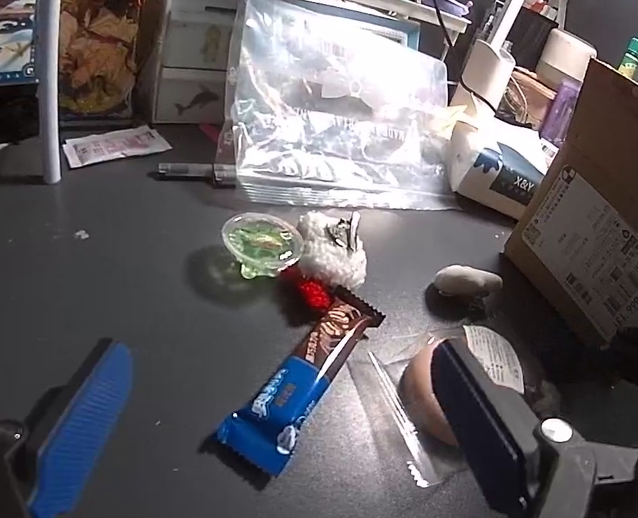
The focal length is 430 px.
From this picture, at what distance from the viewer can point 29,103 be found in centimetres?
28.1

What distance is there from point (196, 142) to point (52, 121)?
0.456 ft

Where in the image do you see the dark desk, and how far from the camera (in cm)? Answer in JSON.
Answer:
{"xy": [115, 255], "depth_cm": 23.2}

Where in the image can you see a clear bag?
[431, 394]

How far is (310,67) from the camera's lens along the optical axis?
32.0 cm

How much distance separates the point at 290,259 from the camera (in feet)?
0.812

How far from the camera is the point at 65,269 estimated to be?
0.694 feet

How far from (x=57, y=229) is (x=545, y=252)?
0.354 meters

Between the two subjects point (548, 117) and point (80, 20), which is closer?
point (80, 20)

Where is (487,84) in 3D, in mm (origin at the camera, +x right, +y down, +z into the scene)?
(221, -219, 490)

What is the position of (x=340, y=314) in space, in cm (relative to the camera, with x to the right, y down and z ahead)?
(1.2, 2.9, 22.8)

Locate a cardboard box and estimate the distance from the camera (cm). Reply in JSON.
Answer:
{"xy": [625, 198], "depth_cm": 24.0}

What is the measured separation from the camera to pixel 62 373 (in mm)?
167

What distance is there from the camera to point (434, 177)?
15.70 inches

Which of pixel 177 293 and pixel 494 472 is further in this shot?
pixel 177 293

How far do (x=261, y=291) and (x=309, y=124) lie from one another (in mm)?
154

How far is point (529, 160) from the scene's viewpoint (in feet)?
1.301

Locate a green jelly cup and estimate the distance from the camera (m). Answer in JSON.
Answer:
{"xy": [260, 244], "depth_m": 0.246}

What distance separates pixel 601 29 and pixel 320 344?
0.729 meters

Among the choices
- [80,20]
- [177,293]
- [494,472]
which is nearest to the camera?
[494,472]

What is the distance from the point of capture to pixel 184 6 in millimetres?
296
